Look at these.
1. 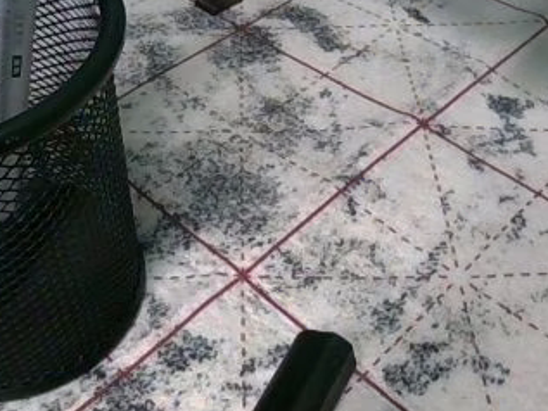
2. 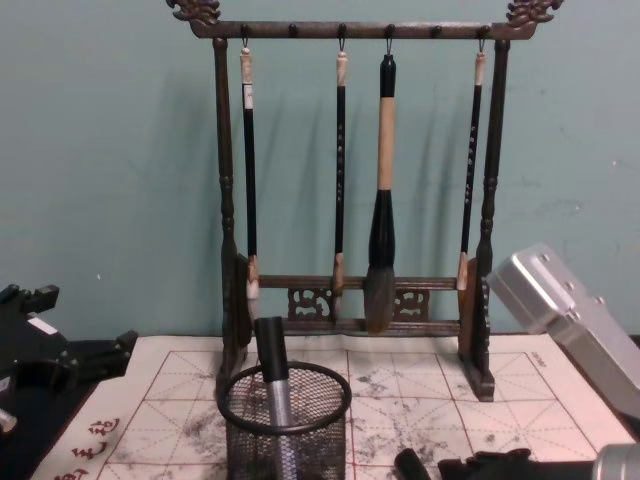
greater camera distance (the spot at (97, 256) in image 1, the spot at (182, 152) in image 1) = The spot at (182, 152) in image 1
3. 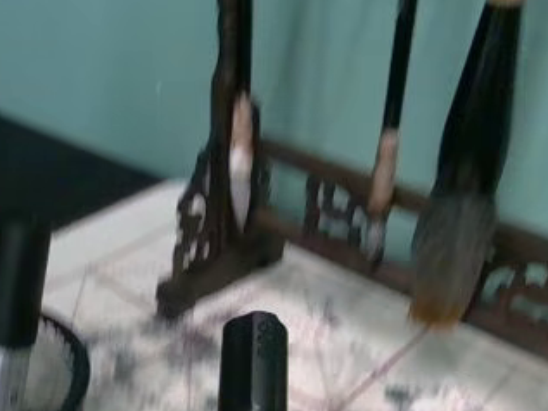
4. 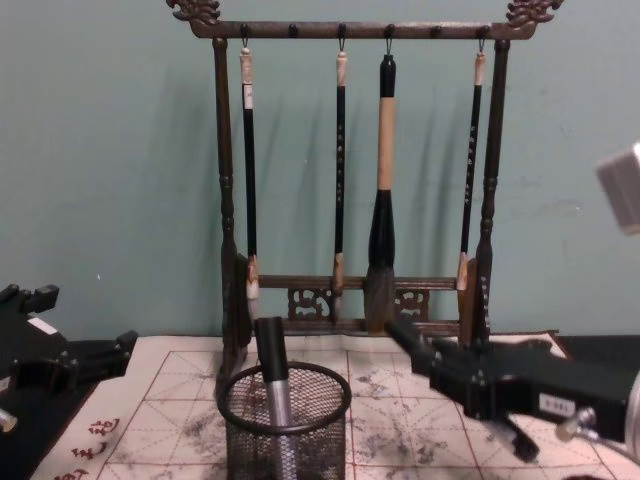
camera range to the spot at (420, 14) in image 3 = 41.1 cm
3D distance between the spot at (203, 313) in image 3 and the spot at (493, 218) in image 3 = 19.5 cm
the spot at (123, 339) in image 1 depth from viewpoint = 20.8 cm
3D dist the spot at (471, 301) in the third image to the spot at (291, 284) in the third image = 14.9 cm
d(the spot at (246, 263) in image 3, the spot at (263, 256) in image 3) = 1.7 cm
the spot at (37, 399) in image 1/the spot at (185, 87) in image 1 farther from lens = The spot at (185, 87) in image 1
